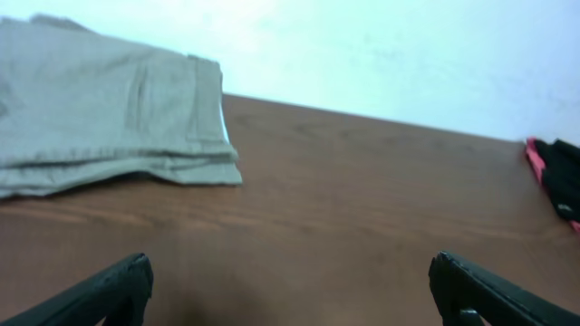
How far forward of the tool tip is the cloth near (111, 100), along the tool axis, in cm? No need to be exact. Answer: About 26 cm, forward only.
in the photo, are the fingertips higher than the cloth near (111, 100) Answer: No.
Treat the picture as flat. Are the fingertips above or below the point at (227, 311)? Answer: The fingertips appear above the point at (227, 311) in the picture.
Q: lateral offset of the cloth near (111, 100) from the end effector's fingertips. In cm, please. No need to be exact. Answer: Roughly 21 cm left for the cloth near (111, 100).
